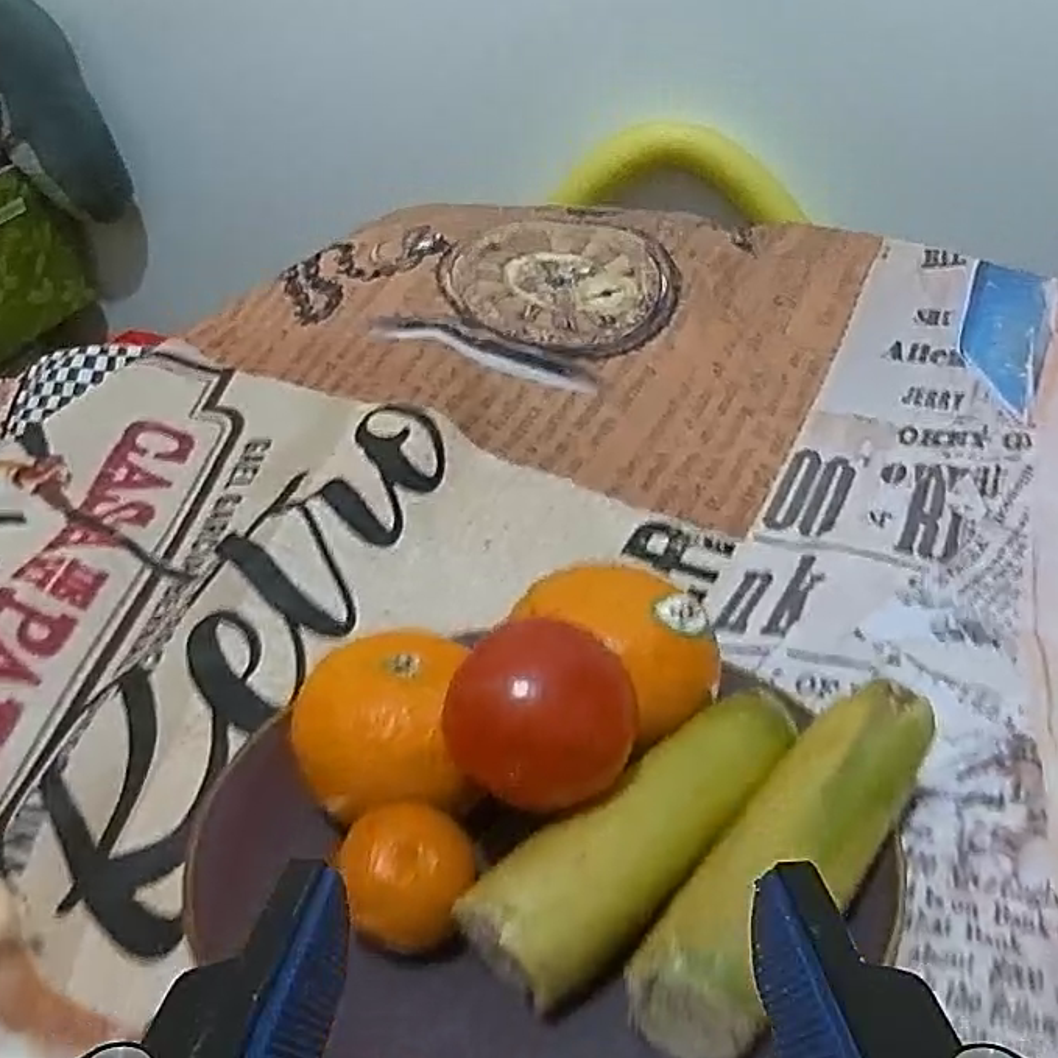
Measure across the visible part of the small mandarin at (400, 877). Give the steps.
Actual size ≈ 3.7 cm
Endpoints: (373, 942), (431, 807)
Size in pixels = √((431 − 373)² + (942 − 807)²) = 147 px
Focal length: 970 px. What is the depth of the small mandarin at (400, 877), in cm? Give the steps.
Distance from the camera = focal length × actual size / size in pixels = 970 × 3.7 / 147 = 24.4 cm
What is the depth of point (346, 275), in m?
0.50
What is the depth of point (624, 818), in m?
0.23
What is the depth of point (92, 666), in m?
0.34
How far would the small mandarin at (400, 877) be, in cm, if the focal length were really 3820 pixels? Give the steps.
Distance from the camera = focal length × actual size / size in pixels = 3820 × 3.7 / 147 = 96.1 cm
